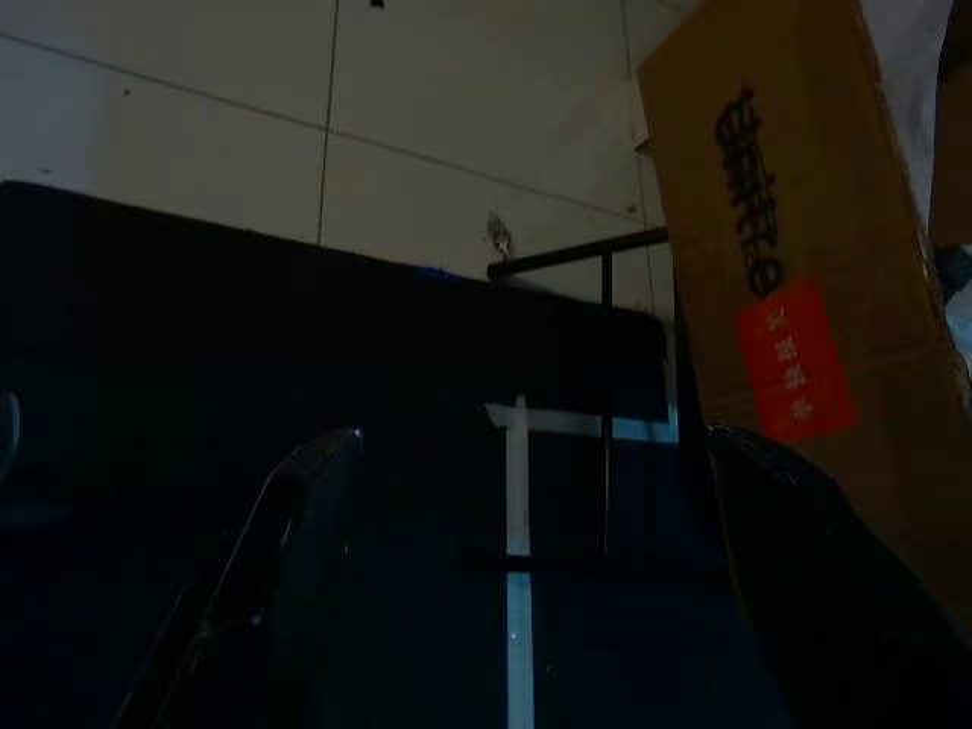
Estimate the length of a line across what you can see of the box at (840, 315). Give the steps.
Physical size ~ 18.1 cm
Endpoints: (693, 358), (938, 288)
Apparent size = sqrt((938 - 693)**2 + (358 - 288)**2) = 255 px
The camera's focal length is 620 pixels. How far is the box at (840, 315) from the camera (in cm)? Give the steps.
Depth = focal length * physical size / apparent size = 620 * 18.1 / 255 = 44.0 cm
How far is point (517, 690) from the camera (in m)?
0.74
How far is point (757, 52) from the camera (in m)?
0.44
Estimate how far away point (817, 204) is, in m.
0.40
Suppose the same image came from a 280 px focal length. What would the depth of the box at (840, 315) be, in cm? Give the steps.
Depth = focal length * physical size / apparent size = 280 * 18.1 / 255 = 19.9 cm
